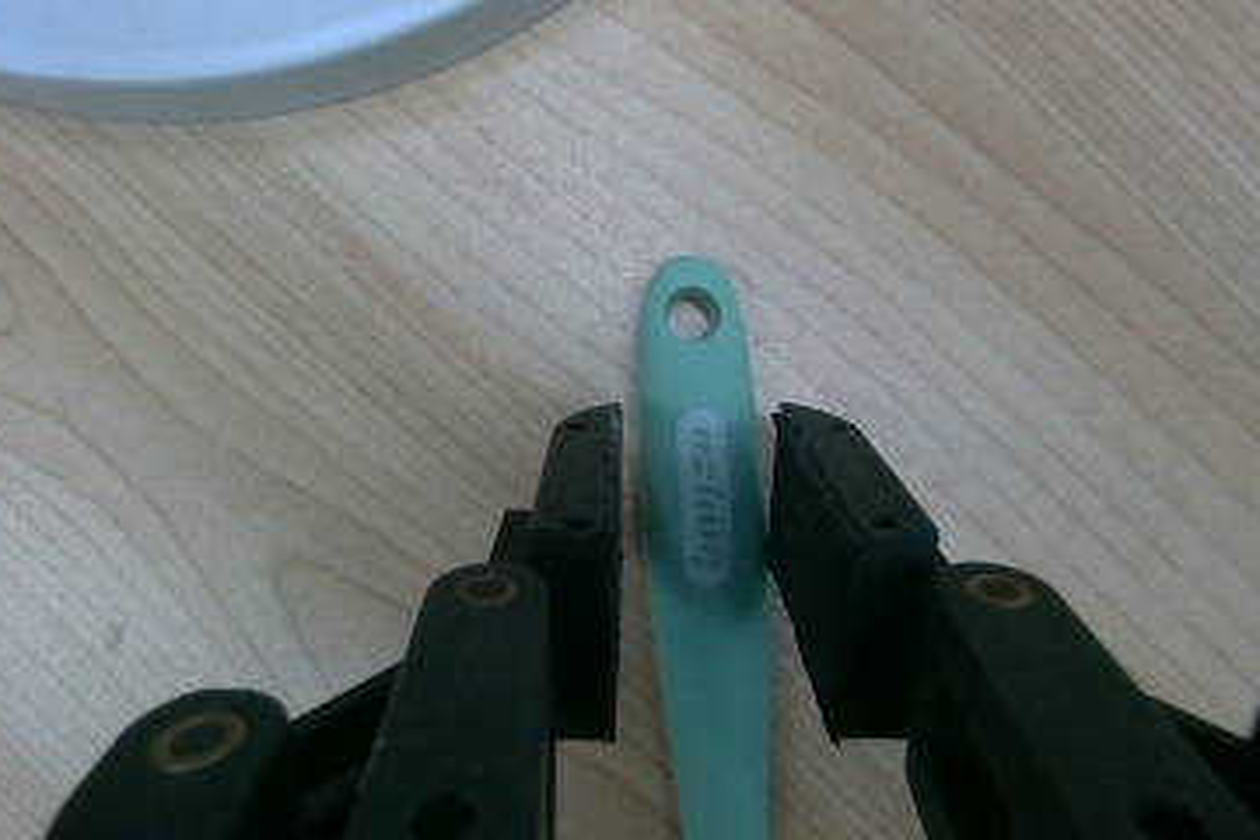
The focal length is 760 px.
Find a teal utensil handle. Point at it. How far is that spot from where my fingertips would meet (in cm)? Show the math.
Where the fingertips would meet: at (695, 463), depth: about 11.2 cm
Teal utensil handle: at (701, 474), depth: about 9.2 cm
Forward = object depth - fingertip depth = 9.2 - 11.2 = -2.0 cm
Right of the fingertips: about -0.1 cm
Down from the fingertips: about 0.0 cm
Total distance = sqrt(forward^2 + right^2 + down^2) = sqrt((-2.0)^2 + (-0.1)^2 + 0.0^2) = 2.0 cm
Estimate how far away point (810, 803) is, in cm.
11.5
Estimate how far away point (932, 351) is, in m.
0.116
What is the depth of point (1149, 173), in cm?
11.7
